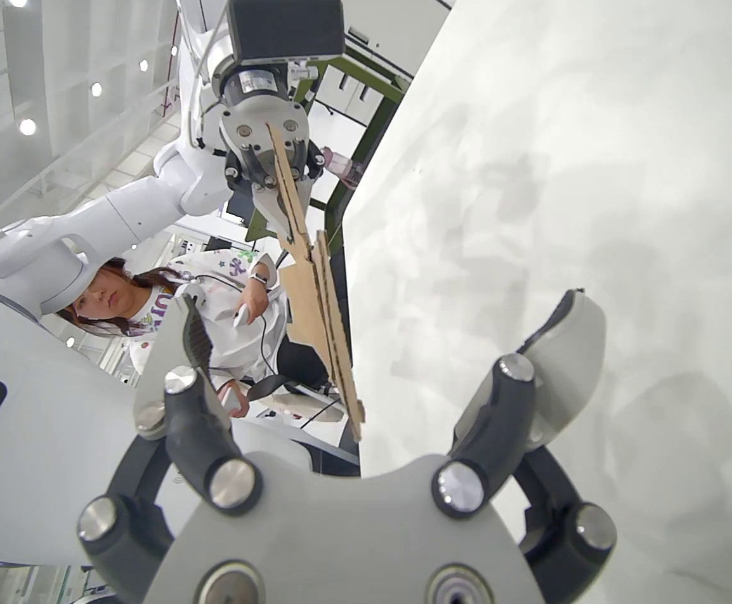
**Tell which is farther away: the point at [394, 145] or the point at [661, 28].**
The point at [394, 145]

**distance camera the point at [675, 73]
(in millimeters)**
151 millimetres

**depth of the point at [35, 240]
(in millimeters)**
383 millimetres

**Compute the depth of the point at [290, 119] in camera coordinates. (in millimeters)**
240 millimetres

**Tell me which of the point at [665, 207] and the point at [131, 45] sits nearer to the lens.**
The point at [665, 207]

